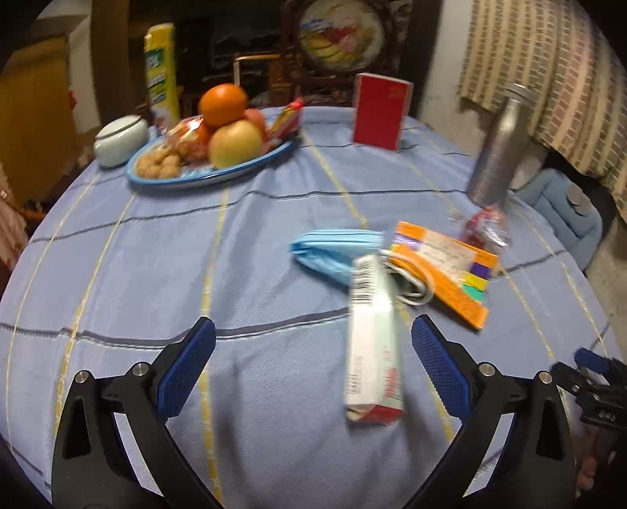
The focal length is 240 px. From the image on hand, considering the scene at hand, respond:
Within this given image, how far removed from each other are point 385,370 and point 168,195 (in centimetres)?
32.7

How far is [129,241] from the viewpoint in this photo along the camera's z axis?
219 millimetres

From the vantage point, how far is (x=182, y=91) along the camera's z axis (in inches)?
56.98

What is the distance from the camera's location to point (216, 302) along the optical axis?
17.4cm

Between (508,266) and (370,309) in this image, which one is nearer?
(370,309)

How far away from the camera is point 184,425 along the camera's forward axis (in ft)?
0.356

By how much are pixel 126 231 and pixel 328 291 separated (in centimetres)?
25.2

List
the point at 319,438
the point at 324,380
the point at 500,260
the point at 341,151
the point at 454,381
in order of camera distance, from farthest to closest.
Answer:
the point at 341,151 > the point at 500,260 > the point at 324,380 > the point at 319,438 > the point at 454,381

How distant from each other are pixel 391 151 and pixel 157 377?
48.0cm

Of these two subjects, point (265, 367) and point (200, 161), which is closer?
point (265, 367)

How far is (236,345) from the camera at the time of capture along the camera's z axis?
6.14 inches

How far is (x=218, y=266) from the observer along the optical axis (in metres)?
0.199

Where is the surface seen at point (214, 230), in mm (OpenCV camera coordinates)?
(-106, -21, 238)

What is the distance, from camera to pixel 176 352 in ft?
0.253

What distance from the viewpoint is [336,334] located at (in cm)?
16.9

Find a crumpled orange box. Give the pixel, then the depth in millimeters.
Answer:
(440,277), 181 millimeters

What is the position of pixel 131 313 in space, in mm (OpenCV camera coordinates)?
(-159, 54, 161)

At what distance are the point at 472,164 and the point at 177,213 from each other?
56.3 centimetres

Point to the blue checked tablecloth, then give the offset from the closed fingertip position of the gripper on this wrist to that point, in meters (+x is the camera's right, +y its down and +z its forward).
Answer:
(156,274), offset (-0.149, -0.013, 0.062)
